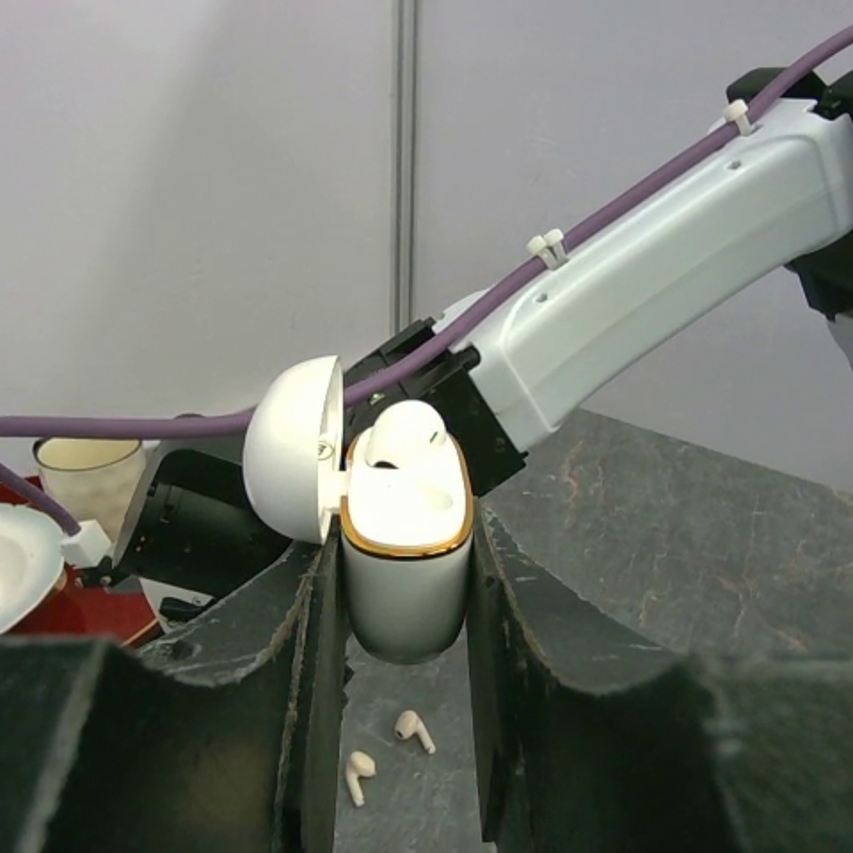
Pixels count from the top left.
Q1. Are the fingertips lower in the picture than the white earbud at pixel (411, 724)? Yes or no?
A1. No.

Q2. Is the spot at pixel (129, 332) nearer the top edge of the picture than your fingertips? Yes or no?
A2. Yes.

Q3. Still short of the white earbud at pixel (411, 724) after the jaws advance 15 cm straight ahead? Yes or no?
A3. no

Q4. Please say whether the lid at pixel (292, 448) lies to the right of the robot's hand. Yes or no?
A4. no

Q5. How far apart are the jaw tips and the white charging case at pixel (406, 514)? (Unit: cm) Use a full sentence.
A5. Right now, the white charging case at pixel (406, 514) is 3.2 cm from the gripper tips.

